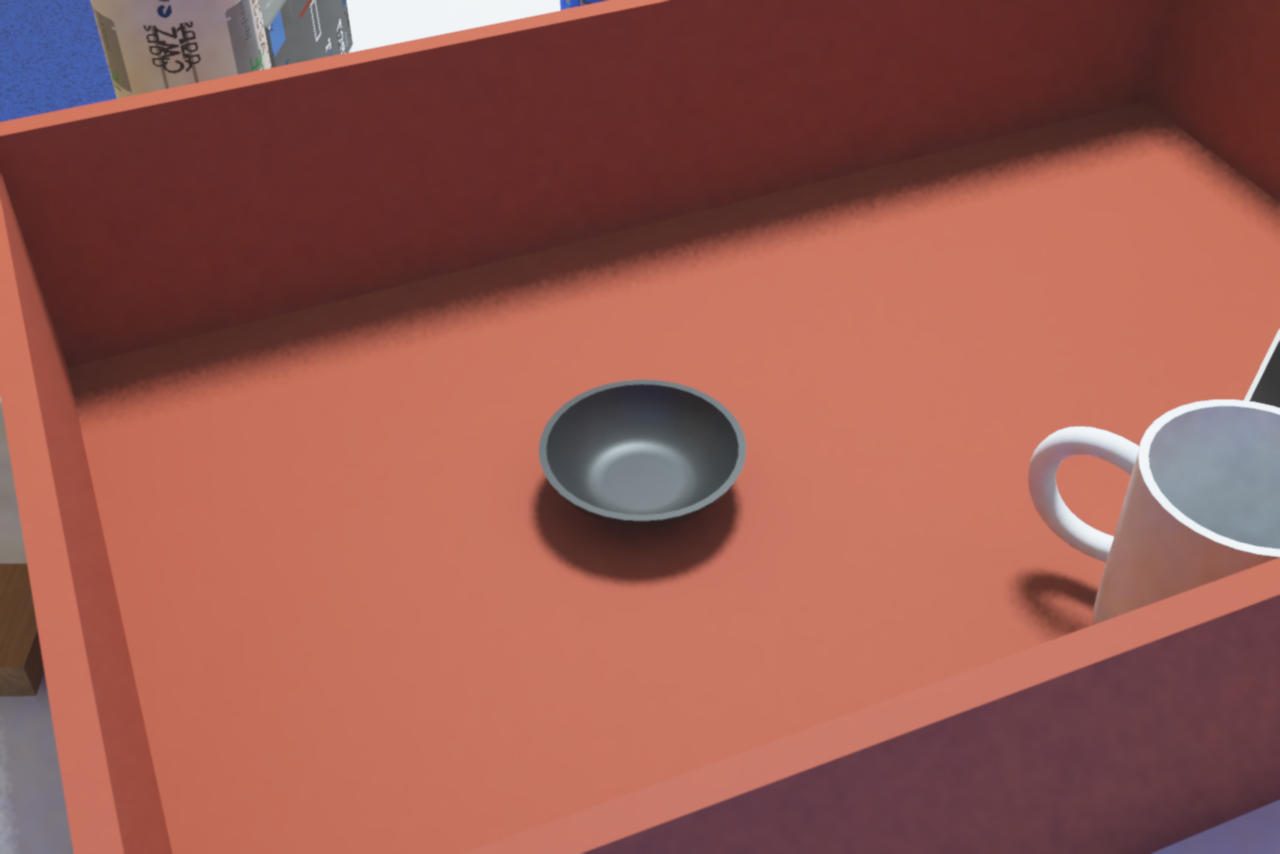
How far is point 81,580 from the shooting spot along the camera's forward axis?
443mm

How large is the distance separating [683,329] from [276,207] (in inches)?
7.41

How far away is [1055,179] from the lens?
2.542ft

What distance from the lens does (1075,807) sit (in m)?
0.441

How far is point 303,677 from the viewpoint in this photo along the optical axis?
53.8 cm

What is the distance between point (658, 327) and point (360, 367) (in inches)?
5.31

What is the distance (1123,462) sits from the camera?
20.54 inches

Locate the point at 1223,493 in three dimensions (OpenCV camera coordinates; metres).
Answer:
(0.213, 0.024, 0.550)

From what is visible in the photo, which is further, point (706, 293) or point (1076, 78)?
point (1076, 78)

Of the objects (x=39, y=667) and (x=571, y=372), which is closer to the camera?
(x=39, y=667)

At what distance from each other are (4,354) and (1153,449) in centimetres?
38.7

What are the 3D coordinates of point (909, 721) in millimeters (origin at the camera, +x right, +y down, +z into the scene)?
(68, 74, 378)

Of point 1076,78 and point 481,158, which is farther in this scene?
point 1076,78

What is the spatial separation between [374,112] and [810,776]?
39.0 cm

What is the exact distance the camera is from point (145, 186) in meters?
0.629

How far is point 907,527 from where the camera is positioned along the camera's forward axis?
591mm

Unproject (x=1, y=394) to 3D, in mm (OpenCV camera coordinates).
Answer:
(-201, -10, 475)

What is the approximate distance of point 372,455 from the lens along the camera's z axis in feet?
2.049

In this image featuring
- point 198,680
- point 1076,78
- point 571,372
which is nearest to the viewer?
point 198,680

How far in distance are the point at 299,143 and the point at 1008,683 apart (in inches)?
15.74

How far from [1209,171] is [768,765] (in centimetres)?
53.3

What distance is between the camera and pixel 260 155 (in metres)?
0.641

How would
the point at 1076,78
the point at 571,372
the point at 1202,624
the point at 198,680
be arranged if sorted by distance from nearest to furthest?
the point at 1202,624 → the point at 198,680 → the point at 571,372 → the point at 1076,78
